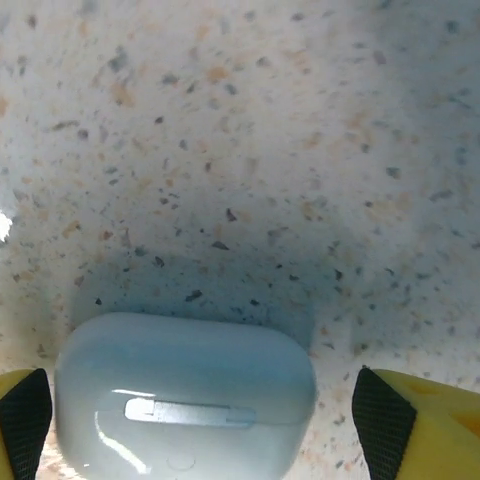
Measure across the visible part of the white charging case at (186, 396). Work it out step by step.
True size ≈ 5.8 cm
Edge pixels: (55, 396), (315, 396)
Apparent size = 315 - 55 = 260 px
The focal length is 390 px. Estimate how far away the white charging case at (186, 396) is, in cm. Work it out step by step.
Distance from the camera = focal length · true size / apparent size = 390 · 5.8 / 260 = 8.7 cm
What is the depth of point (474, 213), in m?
0.091
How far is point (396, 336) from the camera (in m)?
0.102
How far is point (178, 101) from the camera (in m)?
0.080
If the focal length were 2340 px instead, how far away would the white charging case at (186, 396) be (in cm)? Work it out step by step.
Distance from the camera = focal length · true size / apparent size = 2340 · 5.8 / 260 = 52.2 cm
